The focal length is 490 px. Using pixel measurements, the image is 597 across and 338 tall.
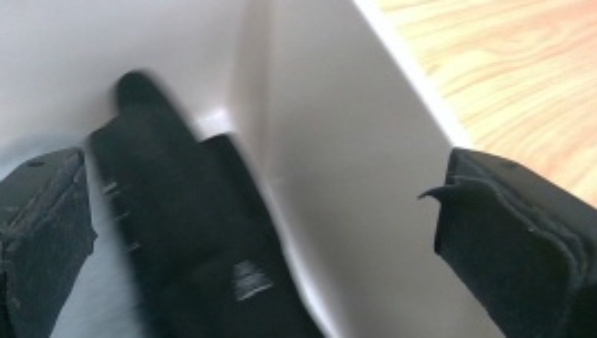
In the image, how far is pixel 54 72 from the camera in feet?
0.665

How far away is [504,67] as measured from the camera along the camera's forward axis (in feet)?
1.229

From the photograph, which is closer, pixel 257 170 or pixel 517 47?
pixel 257 170

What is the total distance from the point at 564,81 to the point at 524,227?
34.4 cm

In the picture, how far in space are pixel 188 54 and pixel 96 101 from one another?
51 millimetres

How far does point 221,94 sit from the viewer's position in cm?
27.1

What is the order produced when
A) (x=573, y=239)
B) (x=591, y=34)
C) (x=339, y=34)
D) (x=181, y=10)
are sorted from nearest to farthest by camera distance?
(x=573, y=239)
(x=339, y=34)
(x=181, y=10)
(x=591, y=34)

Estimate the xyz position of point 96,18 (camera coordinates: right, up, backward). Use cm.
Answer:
(-8.2, 6.2, -19.0)

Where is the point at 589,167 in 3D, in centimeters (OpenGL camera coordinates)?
(19.1, 0.0, -34.8)

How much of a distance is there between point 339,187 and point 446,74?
0.178 m

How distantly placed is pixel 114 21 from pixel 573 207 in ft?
0.585

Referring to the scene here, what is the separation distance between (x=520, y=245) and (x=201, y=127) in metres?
0.217

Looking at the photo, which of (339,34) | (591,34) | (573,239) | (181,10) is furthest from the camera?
(591,34)

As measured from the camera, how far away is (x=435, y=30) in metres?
0.376

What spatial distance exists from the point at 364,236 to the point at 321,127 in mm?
51

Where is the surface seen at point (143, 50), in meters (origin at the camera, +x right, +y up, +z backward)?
(-0.071, 0.055, -0.217)

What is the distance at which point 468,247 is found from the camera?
0.329 feet

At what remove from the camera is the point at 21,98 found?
0.676 feet

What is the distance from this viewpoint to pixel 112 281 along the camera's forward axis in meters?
0.226

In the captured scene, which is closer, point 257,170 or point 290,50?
point 290,50

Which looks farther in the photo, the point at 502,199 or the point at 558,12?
the point at 558,12

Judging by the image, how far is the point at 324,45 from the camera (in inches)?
7.51

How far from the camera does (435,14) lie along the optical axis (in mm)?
384
